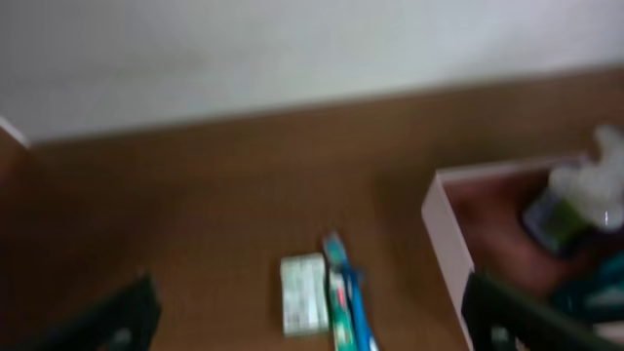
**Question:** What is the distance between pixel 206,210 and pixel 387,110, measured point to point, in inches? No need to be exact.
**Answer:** 15 in

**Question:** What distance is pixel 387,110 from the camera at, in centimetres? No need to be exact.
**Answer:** 61 cm

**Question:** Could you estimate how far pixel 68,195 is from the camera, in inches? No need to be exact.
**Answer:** 21 in

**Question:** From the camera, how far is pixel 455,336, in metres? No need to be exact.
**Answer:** 0.37 m

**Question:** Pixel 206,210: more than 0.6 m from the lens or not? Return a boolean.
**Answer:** False

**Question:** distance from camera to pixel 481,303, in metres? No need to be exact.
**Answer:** 0.09 m

